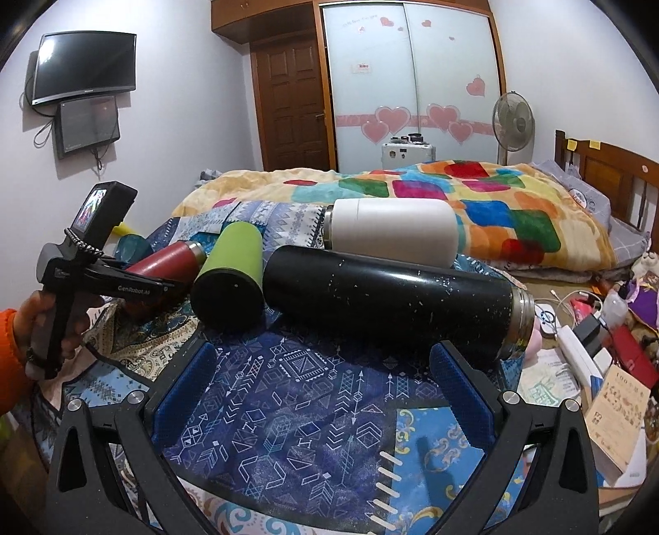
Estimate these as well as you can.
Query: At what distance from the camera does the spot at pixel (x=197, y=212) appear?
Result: 72.8 centimetres
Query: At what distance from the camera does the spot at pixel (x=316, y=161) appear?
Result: 261.6 centimetres
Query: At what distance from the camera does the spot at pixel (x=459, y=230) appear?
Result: 54.4 centimetres
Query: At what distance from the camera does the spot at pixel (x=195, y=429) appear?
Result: 12.9 centimetres
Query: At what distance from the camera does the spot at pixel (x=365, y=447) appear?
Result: 12.0 centimetres
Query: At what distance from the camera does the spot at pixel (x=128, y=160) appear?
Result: 108.1 centimetres
